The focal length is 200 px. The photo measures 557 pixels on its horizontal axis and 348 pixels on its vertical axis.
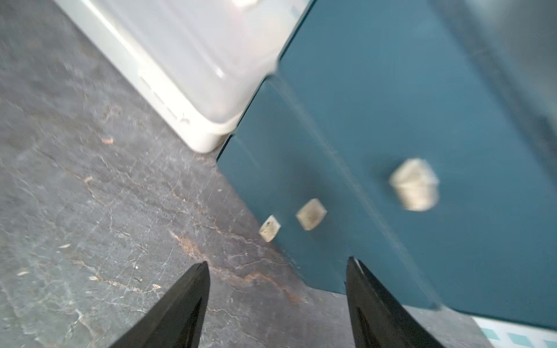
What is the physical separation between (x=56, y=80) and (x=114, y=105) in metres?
0.050

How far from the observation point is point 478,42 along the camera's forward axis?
2.83 inches

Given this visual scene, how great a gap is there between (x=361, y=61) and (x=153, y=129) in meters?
0.223

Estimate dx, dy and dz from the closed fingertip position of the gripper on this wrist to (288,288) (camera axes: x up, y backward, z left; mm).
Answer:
(-85, -142, -17)

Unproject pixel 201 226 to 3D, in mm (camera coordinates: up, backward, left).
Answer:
(-59, -212, 79)

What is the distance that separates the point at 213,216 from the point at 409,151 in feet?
0.638

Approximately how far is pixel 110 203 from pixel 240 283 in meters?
0.147

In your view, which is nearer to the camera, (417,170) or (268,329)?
(417,170)

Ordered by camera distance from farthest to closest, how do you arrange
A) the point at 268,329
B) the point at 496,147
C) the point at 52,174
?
the point at 268,329, the point at 52,174, the point at 496,147

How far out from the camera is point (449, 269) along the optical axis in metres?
0.113

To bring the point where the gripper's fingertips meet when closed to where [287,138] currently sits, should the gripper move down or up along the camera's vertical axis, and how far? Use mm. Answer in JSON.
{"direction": "up", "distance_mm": 71}

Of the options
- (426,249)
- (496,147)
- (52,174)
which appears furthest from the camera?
(52,174)

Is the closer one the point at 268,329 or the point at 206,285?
the point at 206,285

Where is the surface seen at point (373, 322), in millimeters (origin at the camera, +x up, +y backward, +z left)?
(-53, -72, -36)

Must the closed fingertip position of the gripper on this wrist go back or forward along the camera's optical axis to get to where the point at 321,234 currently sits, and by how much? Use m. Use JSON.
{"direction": "forward", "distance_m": 0.069}

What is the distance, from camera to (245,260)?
222 mm

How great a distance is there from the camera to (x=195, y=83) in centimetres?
17.2

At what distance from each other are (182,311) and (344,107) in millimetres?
114

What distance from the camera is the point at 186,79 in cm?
17.2

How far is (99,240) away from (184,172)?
0.092 metres

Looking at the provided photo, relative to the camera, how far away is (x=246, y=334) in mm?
199

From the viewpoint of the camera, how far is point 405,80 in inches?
3.38

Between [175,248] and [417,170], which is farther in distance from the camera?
[175,248]

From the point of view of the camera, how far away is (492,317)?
4.36 inches

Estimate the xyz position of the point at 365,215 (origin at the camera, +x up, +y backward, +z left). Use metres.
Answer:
(-0.029, -0.130, -0.061)

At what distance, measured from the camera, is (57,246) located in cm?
15.6

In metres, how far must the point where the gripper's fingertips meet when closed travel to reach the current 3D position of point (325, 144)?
0.078
